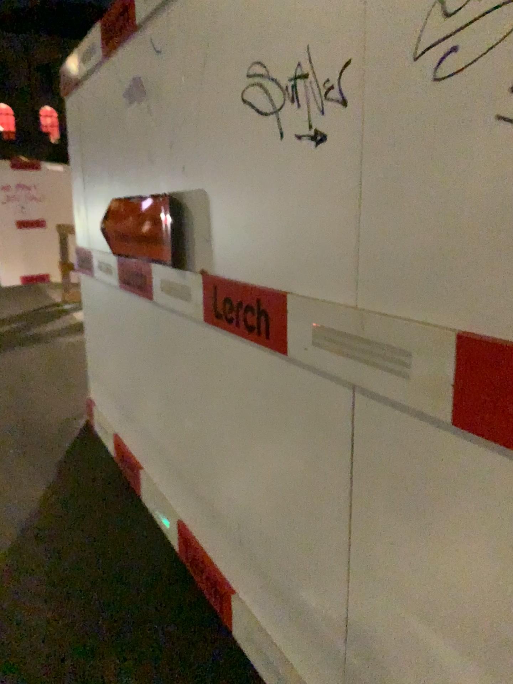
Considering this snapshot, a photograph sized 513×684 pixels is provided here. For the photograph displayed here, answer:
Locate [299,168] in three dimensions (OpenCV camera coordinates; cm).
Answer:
(9, -36, 123)

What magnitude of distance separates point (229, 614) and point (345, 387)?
1.05 m

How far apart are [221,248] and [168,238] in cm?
37

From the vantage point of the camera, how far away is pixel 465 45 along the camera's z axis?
0.81 meters

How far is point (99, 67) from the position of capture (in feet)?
8.28

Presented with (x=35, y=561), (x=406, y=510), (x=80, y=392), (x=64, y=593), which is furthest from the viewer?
(x=80, y=392)

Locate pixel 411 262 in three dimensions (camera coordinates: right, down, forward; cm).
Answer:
(26, -12, 95)

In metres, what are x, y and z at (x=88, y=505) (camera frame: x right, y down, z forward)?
(-0.76, 0.78, 2.62)

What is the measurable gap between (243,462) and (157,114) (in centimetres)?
118

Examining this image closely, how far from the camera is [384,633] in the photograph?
1133mm

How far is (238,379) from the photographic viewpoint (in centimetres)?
161

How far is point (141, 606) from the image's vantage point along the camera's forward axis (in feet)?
6.39

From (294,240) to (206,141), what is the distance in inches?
21.3

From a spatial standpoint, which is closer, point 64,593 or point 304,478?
point 304,478

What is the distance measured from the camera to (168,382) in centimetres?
214

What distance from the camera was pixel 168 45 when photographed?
1.79 m

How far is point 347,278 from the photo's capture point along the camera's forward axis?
1120 millimetres

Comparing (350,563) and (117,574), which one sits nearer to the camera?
(350,563)

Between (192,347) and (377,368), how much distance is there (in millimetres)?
961

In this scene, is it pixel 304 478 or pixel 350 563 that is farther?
pixel 304 478

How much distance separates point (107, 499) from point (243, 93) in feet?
6.44

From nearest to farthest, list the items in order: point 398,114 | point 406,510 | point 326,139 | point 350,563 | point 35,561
1. point 398,114
2. point 406,510
3. point 326,139
4. point 350,563
5. point 35,561

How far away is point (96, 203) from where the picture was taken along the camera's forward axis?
283cm
